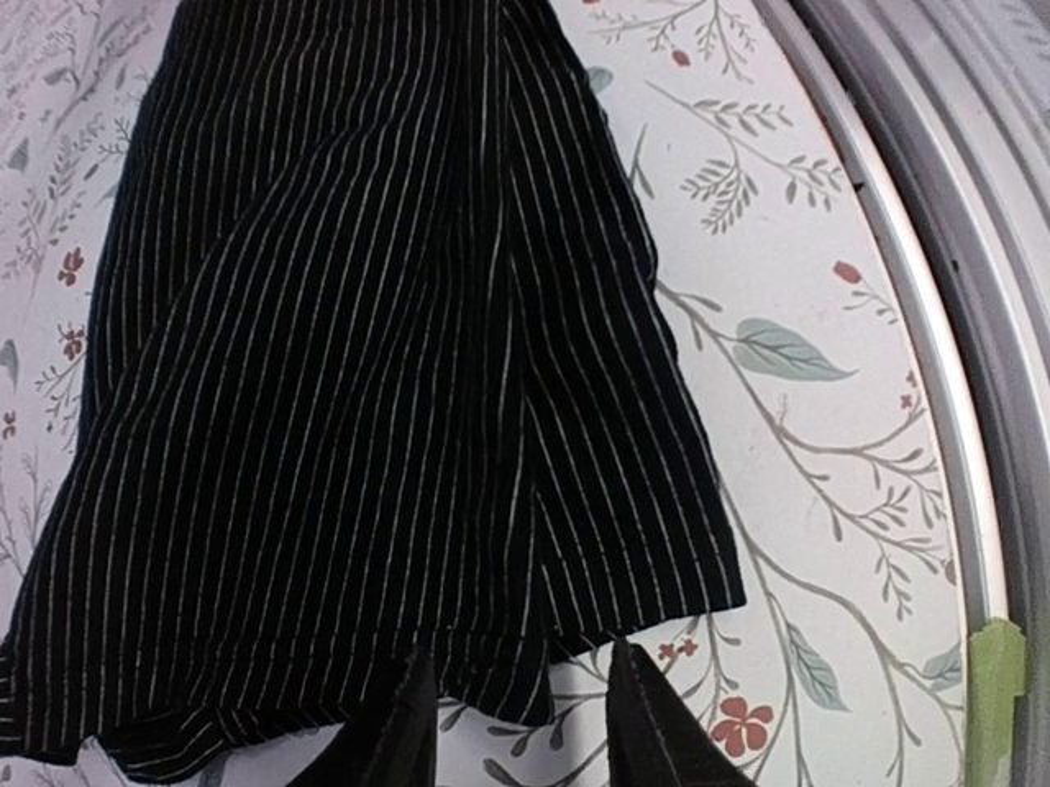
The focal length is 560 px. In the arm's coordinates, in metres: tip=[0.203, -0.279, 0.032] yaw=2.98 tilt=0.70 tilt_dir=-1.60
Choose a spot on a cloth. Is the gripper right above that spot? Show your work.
Cloth: pixel (388, 422)
Spot straight below the gripper: (535, 641)
Error right in the picture ≈ -0.035 m
Error up in the picture ≈ 0.051 m
Picture right, in the arm's axes = (cos(yaw), sin(yaw)) = (cos(2.98), sin(2.98)) = (-0.987, 0.161)
Picture up, in the arm's axes = (-sin(yaw), cos(yaw)) = (-0.161, -0.987)
Move = error right × picture right + error up × picture up = -0.035 × (-0.987, 0.161) + 0.051 × (-0.161, -0.987) = (0.026, -0.056) m
Target = tip + move = (0.203, -0.279) + (0.026, -0.056) = (0.229, -0.335) m
Length of the move = √(0.026² + (-0.056)²) = 0.062 m
Lined up (within 0.02 m)? 0.062 ≥ 0.02, so no
